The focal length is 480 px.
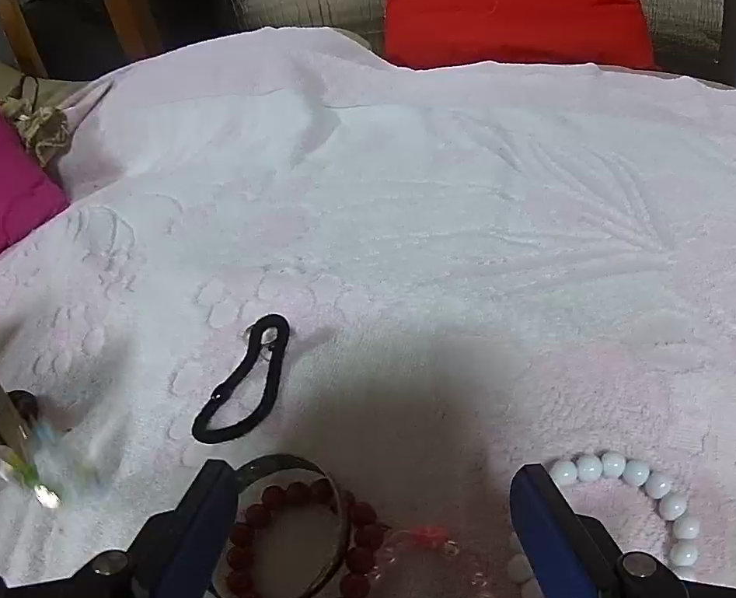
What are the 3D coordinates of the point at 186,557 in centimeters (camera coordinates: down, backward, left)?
(5.3, -8.4, 3.8)

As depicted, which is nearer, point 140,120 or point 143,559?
point 143,559

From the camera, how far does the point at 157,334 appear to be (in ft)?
0.848

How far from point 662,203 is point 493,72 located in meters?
0.305

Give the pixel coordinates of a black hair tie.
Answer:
[245, 380]

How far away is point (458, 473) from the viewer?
15.9 centimetres

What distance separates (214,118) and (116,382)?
1.183ft

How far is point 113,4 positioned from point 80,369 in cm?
83.3

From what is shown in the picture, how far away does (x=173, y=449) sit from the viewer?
0.198 m

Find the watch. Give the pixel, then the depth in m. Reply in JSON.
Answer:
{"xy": [24, 402], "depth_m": 0.235}

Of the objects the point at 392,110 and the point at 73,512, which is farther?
the point at 392,110

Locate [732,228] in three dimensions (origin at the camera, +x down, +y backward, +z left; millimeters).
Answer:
(-47, -221, -215)

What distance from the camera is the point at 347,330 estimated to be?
220 mm

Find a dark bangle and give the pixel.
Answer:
[280,463]

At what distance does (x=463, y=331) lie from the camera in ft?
0.665

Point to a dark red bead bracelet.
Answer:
(311, 563)

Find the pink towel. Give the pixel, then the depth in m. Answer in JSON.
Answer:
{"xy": [517, 229], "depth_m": 0.251}

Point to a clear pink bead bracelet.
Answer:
(431, 594)

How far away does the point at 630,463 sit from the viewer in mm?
141

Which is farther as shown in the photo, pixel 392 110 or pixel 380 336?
pixel 392 110

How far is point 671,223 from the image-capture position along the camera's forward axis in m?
0.232

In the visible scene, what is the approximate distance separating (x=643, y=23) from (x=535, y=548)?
74.2 centimetres

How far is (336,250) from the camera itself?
26.9cm
